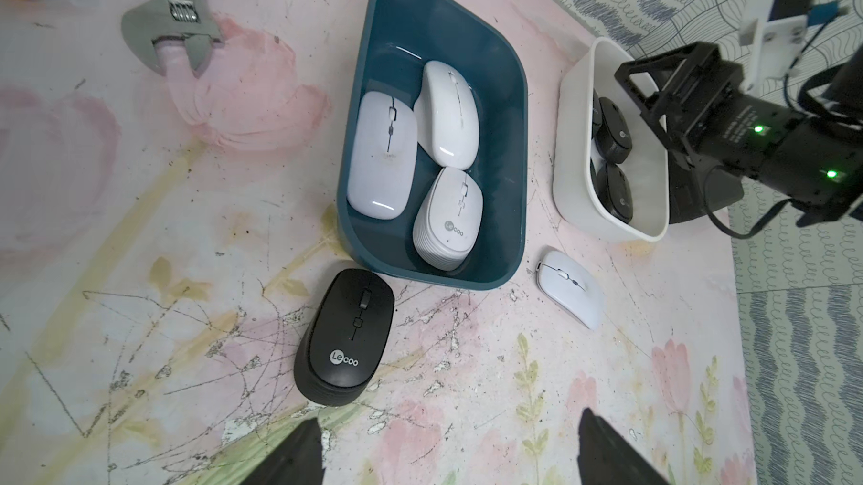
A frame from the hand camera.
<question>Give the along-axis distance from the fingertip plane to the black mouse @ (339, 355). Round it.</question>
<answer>4 in</answer>
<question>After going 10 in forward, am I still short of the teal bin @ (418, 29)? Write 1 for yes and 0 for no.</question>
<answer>1</answer>
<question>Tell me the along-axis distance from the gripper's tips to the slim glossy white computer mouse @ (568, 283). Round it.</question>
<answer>10 in</answer>
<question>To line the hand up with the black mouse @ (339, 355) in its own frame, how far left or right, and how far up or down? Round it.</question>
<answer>left by 3 in / down by 3 in</answer>
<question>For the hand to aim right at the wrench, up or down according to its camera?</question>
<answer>up</answer>
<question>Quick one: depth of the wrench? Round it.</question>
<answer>9 in</answer>
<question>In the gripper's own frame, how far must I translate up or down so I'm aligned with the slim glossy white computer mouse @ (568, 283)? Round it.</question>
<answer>down by 4 in</answer>
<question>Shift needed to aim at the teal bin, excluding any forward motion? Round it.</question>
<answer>left by 1 in / up by 5 in</answer>
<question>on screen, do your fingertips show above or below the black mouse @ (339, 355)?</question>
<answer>below</answer>
